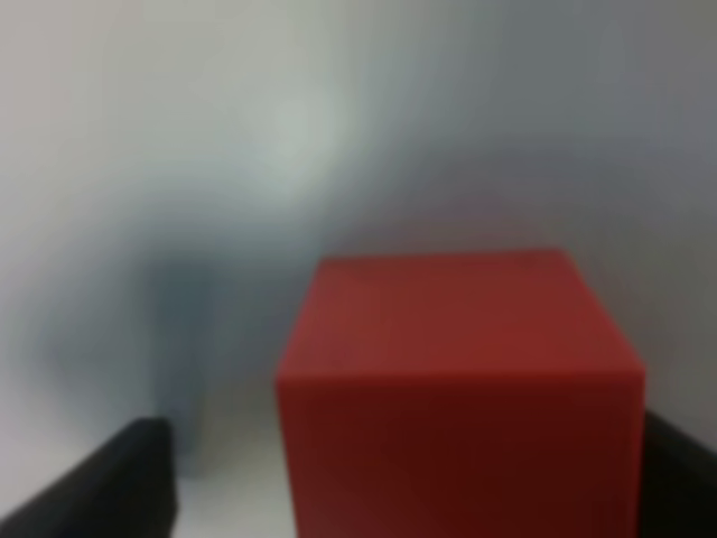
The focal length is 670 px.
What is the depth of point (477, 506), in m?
0.091
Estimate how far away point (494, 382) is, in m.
0.084
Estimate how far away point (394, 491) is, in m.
0.091
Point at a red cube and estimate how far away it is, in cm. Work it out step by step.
Pixel: (461, 392)
Endpoints: (277, 394), (643, 394)
Apparent size = 643 - 277 = 366 px
Real size ~ 4.5 cm
Depth = focal length * real size / apparent size = 670 * 4.5 / 366 = 8.2 cm
